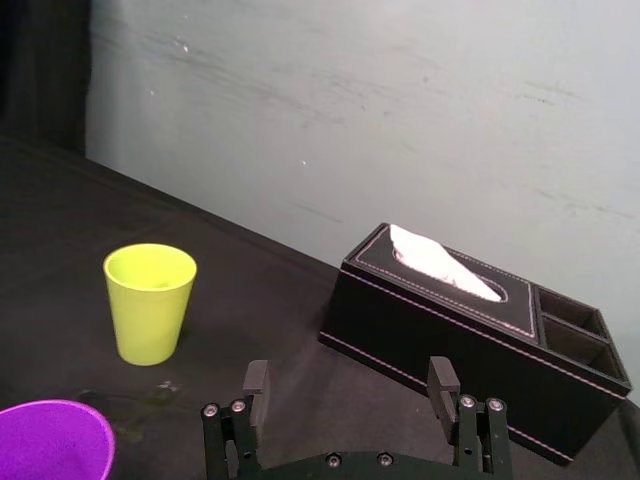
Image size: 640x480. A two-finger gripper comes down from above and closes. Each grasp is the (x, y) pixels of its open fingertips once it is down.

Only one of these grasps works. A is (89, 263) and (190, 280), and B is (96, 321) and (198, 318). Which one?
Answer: B

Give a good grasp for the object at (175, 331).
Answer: [[88, 297], [205, 298]]

